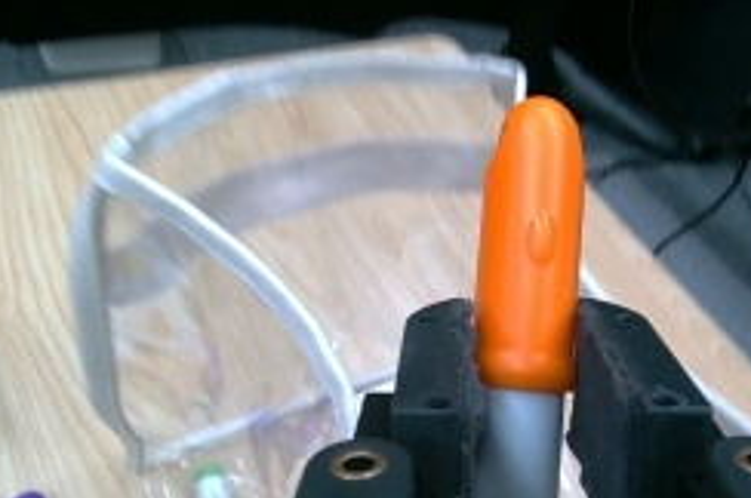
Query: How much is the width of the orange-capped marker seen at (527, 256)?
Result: 0.017 m
